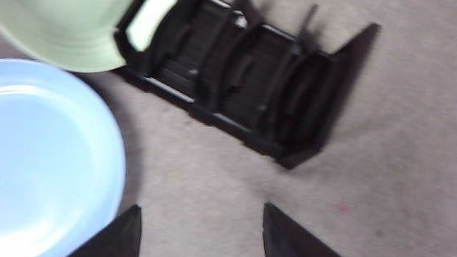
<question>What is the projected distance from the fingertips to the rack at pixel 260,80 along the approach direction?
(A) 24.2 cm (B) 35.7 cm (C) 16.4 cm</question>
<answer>A</answer>
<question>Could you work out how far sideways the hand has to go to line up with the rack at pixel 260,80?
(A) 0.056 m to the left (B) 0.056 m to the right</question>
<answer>B</answer>
